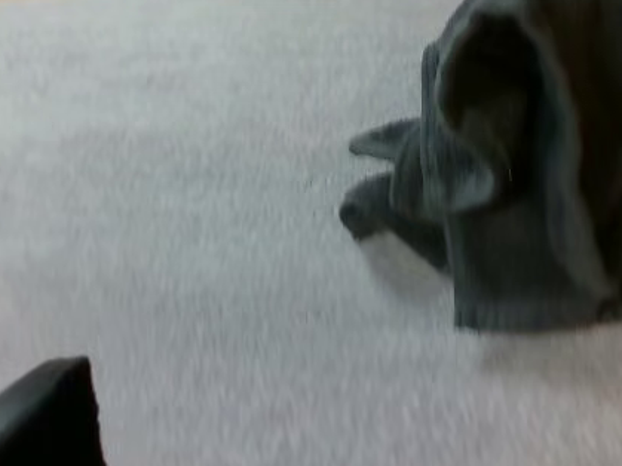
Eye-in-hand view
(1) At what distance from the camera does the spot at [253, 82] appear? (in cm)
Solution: 61.4 centimeters
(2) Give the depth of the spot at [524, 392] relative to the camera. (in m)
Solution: 0.420 meters
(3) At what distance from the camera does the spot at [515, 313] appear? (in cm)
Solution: 42.9 centimeters
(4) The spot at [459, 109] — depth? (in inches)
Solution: 15.0 inches
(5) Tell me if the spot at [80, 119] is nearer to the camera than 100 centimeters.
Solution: yes
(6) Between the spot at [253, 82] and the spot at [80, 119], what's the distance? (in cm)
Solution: 14.4 centimeters
